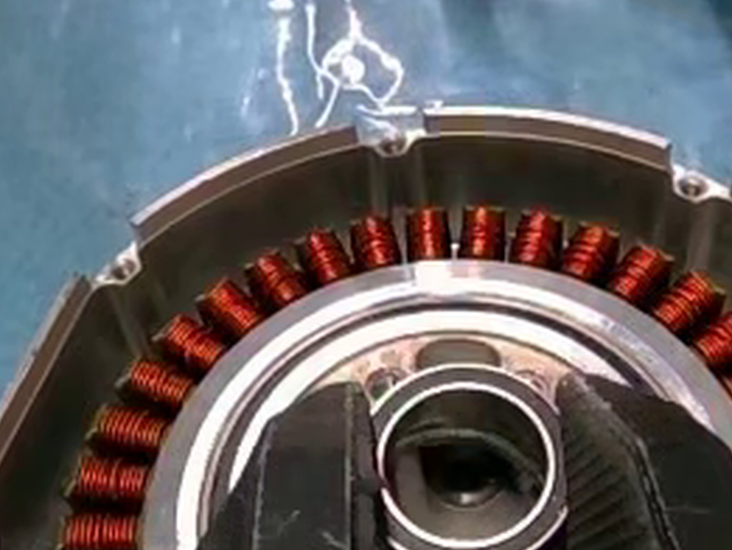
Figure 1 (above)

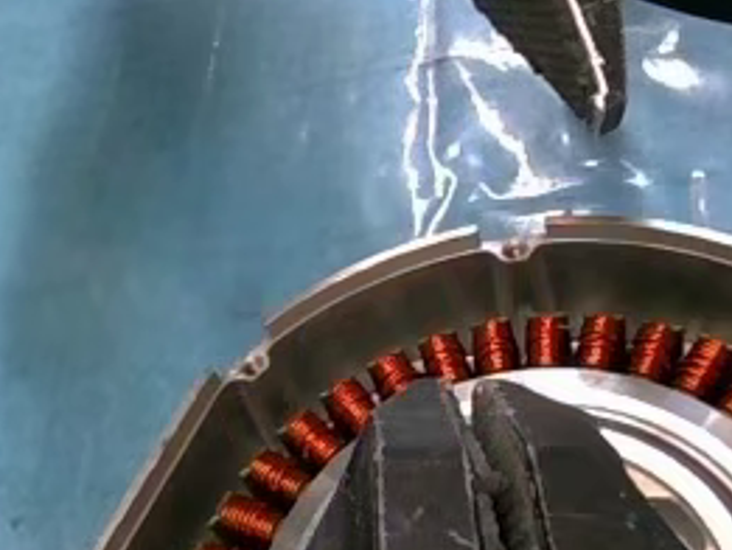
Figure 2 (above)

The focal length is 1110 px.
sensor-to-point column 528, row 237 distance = 5.3 inches
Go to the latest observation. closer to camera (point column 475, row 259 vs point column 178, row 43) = point column 475, row 259
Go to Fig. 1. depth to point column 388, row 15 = 7.4 inches
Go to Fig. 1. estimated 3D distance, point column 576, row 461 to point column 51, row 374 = 2.2 inches
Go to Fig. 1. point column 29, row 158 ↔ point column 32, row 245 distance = 0.7 inches
